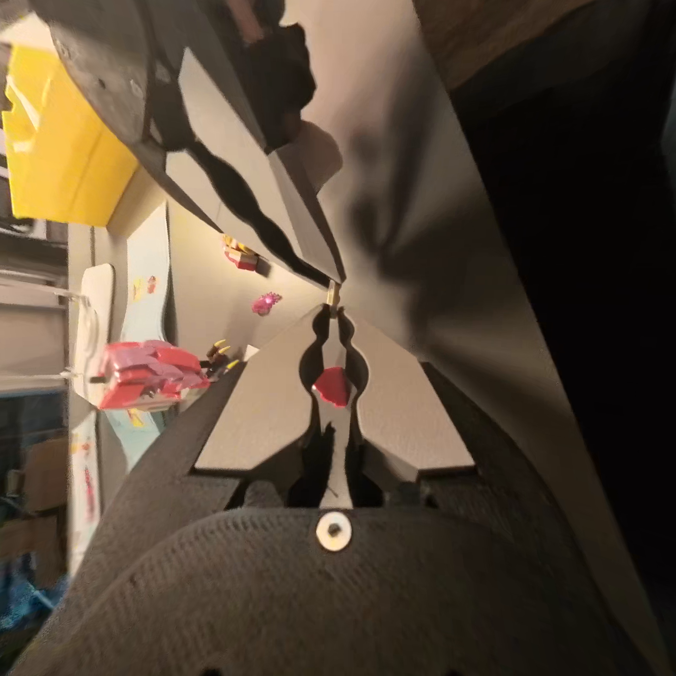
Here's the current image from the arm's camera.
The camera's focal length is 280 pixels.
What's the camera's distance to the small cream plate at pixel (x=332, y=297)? 14.9 cm.
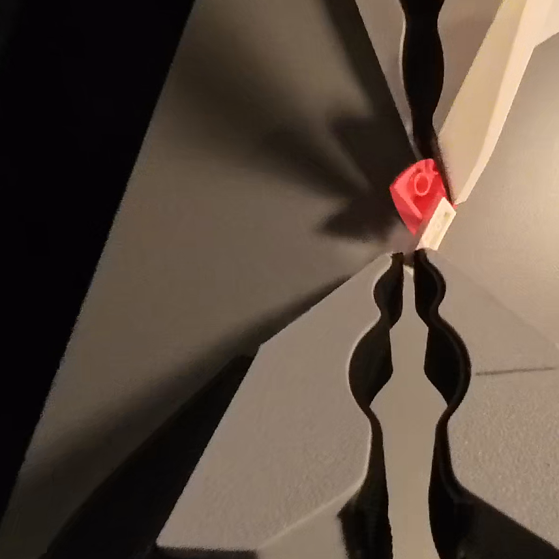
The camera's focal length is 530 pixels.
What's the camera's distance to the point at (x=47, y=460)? 15.1 cm.
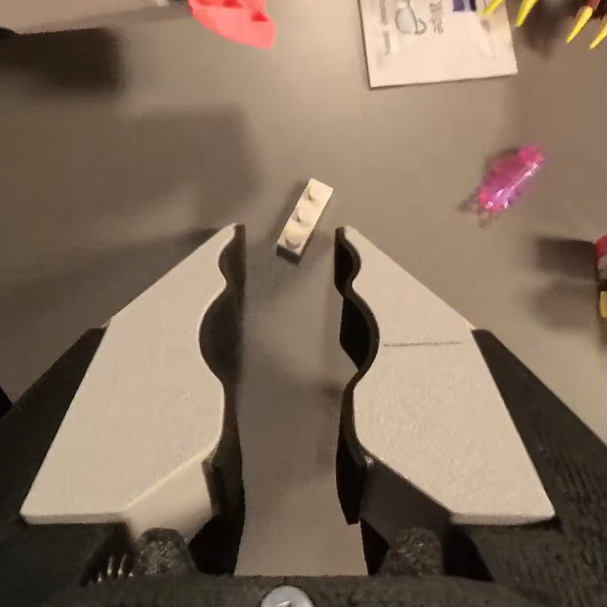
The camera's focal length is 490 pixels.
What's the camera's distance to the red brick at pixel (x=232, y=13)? 12.1 cm.
